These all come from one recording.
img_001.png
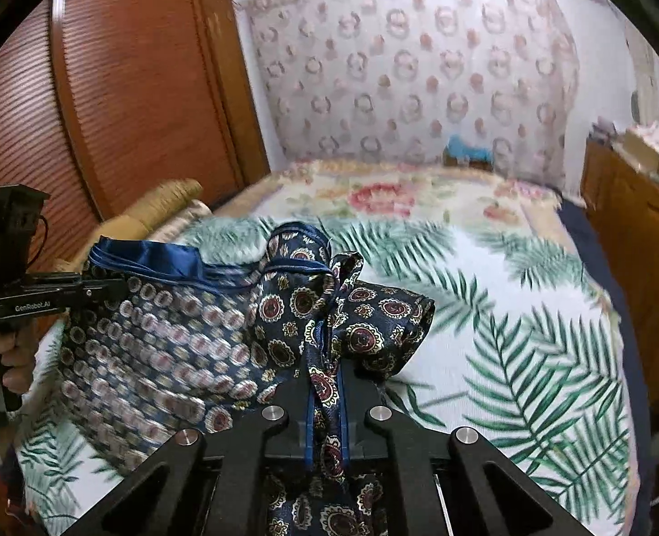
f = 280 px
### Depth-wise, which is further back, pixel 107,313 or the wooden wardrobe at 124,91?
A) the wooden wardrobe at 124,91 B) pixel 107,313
A) the wooden wardrobe at 124,91

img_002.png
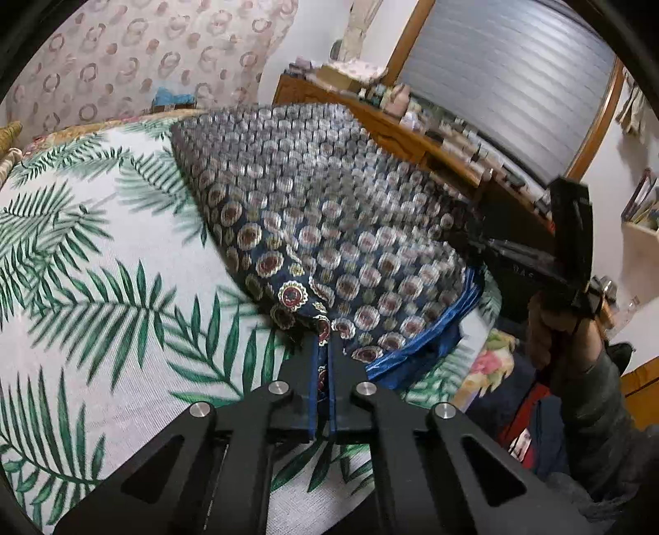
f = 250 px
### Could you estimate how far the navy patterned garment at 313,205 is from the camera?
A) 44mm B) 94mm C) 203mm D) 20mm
C) 203mm

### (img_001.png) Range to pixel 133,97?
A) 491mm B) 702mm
B) 702mm

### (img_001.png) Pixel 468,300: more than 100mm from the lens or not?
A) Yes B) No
A) Yes

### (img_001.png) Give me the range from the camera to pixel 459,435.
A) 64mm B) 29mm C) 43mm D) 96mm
A) 64mm

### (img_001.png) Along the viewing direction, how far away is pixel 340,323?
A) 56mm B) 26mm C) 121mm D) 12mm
C) 121mm

